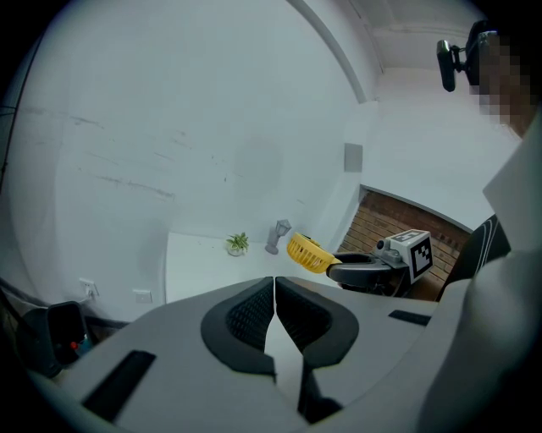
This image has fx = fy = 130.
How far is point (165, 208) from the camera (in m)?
0.37
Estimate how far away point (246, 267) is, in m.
0.44
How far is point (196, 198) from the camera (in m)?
0.42
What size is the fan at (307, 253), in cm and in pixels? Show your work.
True size ~ 7.4 cm
Edges: (289, 241), (328, 267)
Apparent size = sqrt((328 - 289)**2 + (267 - 241)**2) = 47 px
